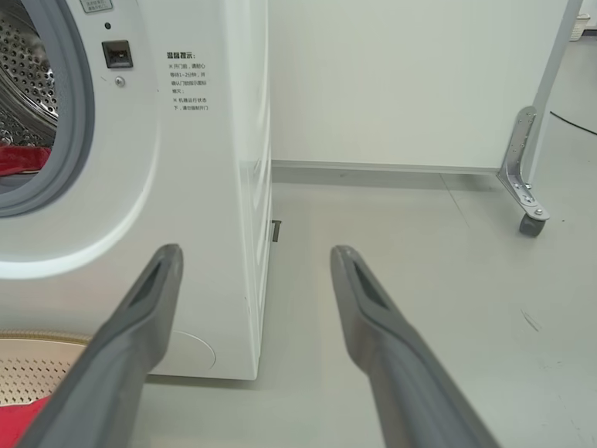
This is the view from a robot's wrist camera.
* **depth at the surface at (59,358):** 44.3 centimeters
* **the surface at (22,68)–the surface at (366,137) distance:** 71.6 centimeters
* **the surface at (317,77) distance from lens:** 84.9 centimeters
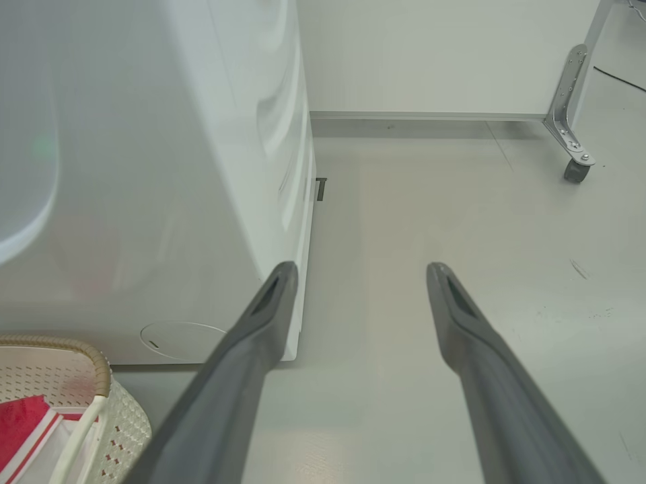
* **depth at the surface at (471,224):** 61.8 centimeters
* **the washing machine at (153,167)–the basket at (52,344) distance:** 24.6 centimeters
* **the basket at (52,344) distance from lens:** 33.4 centimeters
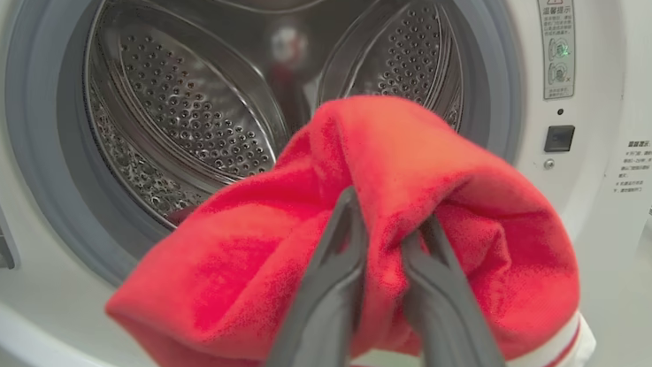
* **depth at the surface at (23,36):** 24.5 centimeters
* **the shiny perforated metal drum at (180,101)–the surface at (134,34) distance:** 10.2 centimeters
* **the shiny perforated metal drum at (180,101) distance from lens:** 63.5 centimeters
